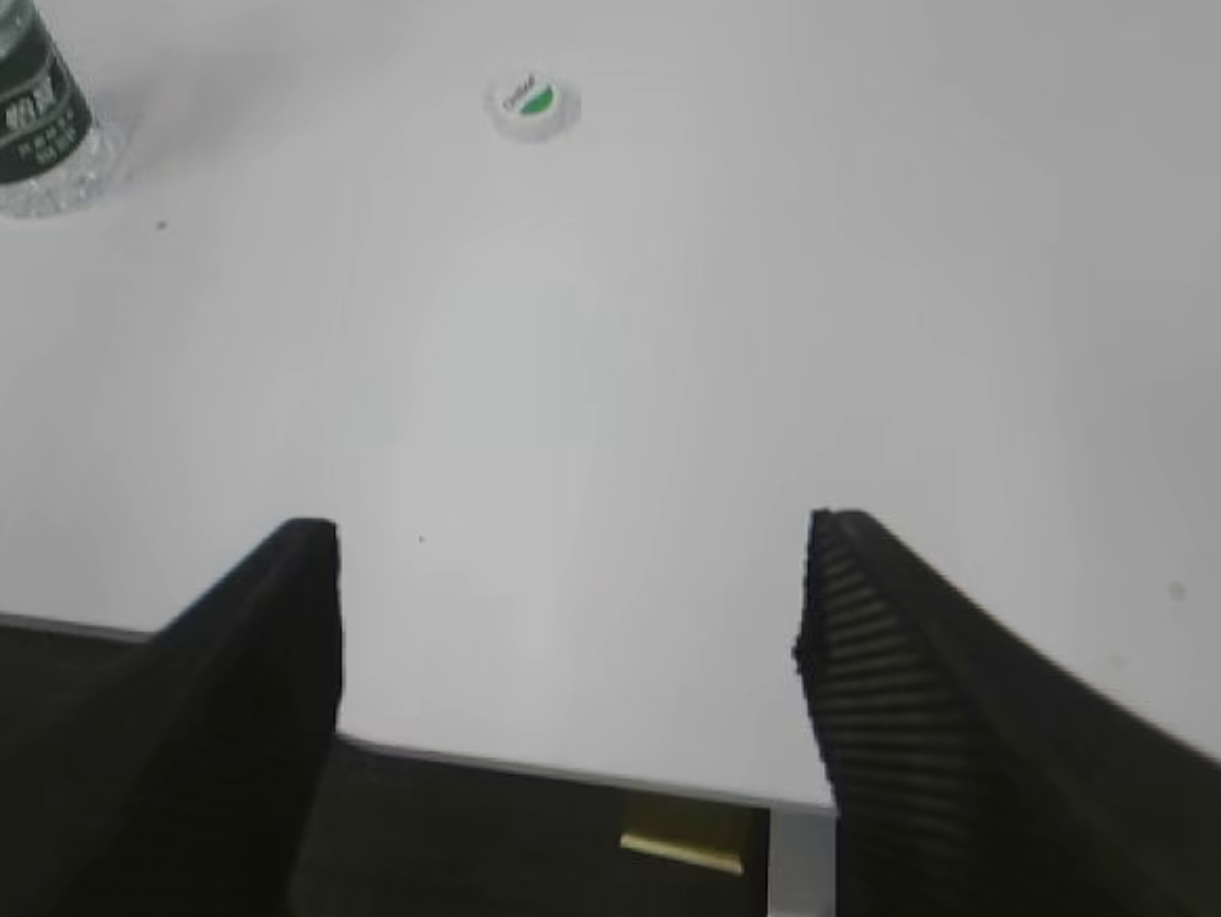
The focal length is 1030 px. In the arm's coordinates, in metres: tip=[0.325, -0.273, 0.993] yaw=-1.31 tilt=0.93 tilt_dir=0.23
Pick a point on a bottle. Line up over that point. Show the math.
Bottle: at (5, 110)
Going straight down, the gripper lands at: (544, 801)
Offset right in the image ≈ -0.185 m
Offset up in the image ≈ 0.218 m
Image right, in the arm's axes = (cos(yaw), sin(yaw)) = (cos(-1.31), sin(-1.31)) = (0.258, -0.966)
Image up, in the arm's axes = (-sin(yaw), cos(yaw)) = (0.966, 0.258)
Move = offset right × image right + offset up × image up = -0.185 × (0.258, -0.966) + 0.218 × (0.966, 0.258) = (0.163, 0.235) m
New position = tip + move = (0.325, -0.273) + (0.163, 0.235) = (0.488, -0.038) m
Distance to move = √(0.163² + 0.235²) = 0.286 m
Lined up before the move (within 0.02 m)? 0.286 ≥ 0.02, so no
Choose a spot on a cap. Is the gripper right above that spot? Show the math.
Cap: at (533, 110)
Going straight down, the gripper lands at: (544, 801)
Offset right in the image ≈ -0.005 m
Offset up in the image ≈ 0.251 m
Image right, in the arm's axes = (cos(yaw), sin(yaw)) = (cos(-1.31), sin(-1.31)) = (0.258, -0.966)
Image up, in the arm's axes = (-sin(yaw), cos(yaw)) = (0.966, 0.258)
Move = offset right × image right + offset up × image up = -0.005 × (0.258, -0.966) + 0.251 × (0.966, 0.258) = (0.241, 0.070) m
New position = tip + move = (0.325, -0.273) + (0.241, 0.070) = (0.566, -0.203) m
Distance to move = √(0.241² + 0.070²) = 0.251 m
Lined up (within 0.02 m)? 0.251 ≥ 0.02, so no
